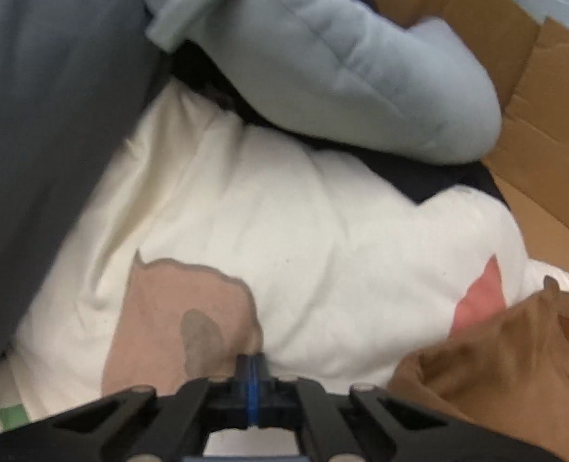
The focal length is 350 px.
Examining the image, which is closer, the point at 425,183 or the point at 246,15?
the point at 246,15

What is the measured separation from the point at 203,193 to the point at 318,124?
7.0 centimetres

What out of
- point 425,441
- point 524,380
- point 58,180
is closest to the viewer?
point 425,441

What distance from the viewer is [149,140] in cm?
16.4

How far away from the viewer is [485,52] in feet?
0.902

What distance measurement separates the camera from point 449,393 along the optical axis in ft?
0.452

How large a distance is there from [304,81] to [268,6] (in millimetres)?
39

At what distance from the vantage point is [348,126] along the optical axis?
171 mm

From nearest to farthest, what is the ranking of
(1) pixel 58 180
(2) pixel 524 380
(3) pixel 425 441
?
1. (3) pixel 425 441
2. (1) pixel 58 180
3. (2) pixel 524 380

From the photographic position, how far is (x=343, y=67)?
0.143 metres

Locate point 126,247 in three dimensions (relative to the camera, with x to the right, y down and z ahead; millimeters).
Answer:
(-75, 7, 154)

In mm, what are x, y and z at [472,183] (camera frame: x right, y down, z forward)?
(129, -36, 211)

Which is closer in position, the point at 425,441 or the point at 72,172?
the point at 425,441

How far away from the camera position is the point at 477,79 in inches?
7.93

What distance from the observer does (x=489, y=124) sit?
20.1 centimetres

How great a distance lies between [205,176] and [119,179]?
0.151 feet

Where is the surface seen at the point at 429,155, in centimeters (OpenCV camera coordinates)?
(8.4, -4.5, 18.4)

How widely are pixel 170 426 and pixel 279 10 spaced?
15.7 cm

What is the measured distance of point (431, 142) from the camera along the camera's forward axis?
0.173 m

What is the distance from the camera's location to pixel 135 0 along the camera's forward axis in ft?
0.456

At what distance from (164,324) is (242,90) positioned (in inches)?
4.89

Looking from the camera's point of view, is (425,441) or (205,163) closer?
(425,441)

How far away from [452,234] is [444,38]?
157mm
